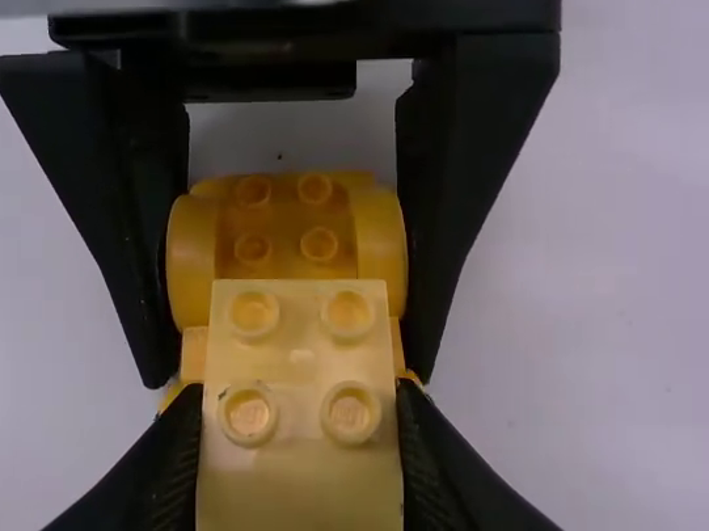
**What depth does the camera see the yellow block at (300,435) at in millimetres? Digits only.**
80

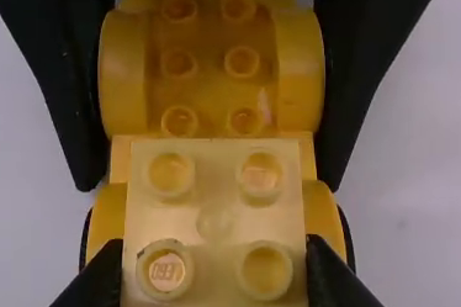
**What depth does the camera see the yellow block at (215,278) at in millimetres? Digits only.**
80

